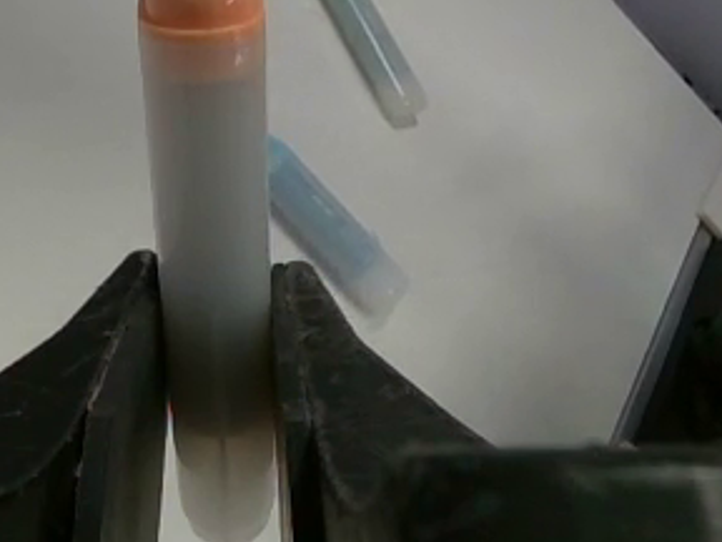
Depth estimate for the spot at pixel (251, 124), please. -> ~4.4 in
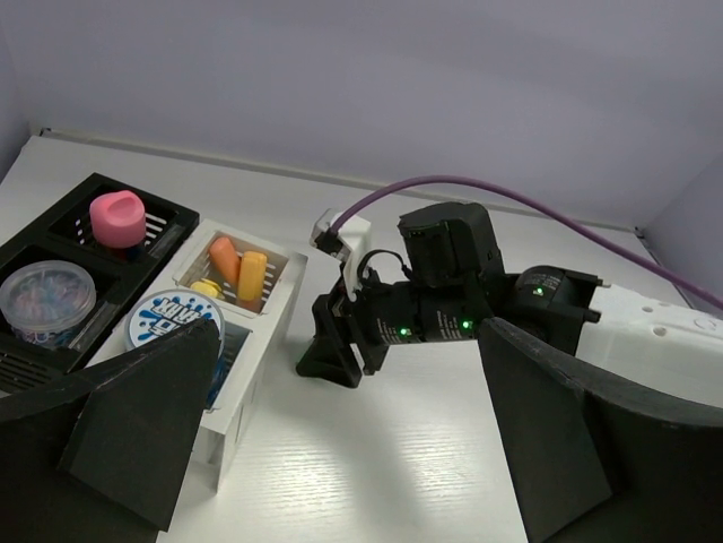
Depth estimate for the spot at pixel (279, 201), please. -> ~26.4 in
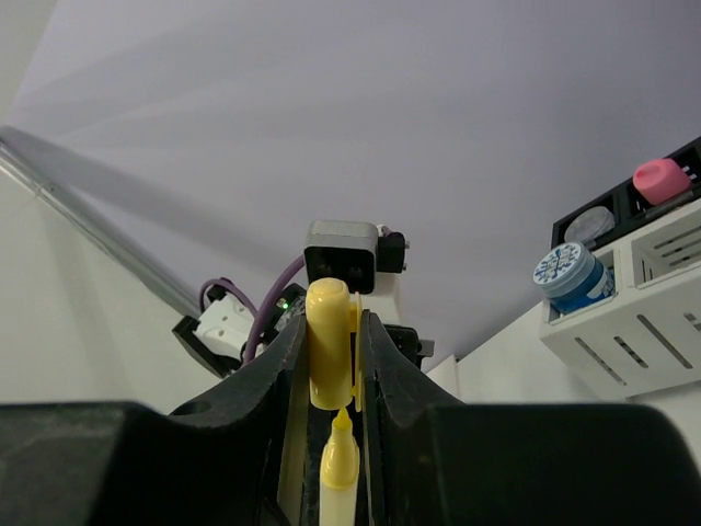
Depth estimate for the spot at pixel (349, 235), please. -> ~9.8 in
